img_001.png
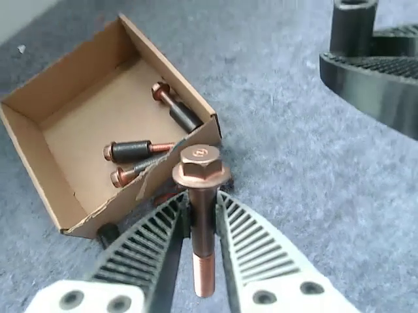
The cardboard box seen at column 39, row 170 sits 10 in from the camera.
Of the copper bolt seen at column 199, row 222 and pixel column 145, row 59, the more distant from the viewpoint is pixel column 145, row 59.
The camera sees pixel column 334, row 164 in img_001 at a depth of 10 in.
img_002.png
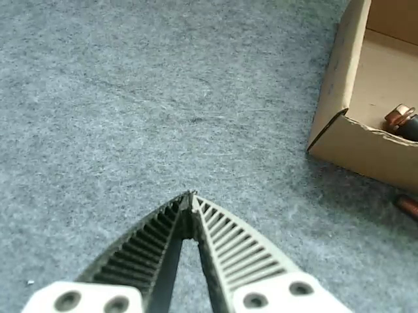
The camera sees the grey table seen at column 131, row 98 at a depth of 8 in.
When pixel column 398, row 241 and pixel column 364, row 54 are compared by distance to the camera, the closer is pixel column 398, row 241.
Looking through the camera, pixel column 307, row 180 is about 8 in away.
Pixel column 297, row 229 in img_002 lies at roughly 7 in from the camera.
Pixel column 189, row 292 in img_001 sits 10 in from the camera.
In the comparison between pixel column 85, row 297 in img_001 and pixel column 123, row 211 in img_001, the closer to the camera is pixel column 85, row 297 in img_001.
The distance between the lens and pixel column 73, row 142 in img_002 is 8 in.
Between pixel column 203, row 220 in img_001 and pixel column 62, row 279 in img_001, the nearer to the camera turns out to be pixel column 203, row 220 in img_001.
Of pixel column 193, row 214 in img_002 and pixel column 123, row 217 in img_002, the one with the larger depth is pixel column 123, row 217 in img_002.
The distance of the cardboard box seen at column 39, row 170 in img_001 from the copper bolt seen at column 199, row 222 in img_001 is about 8 in.
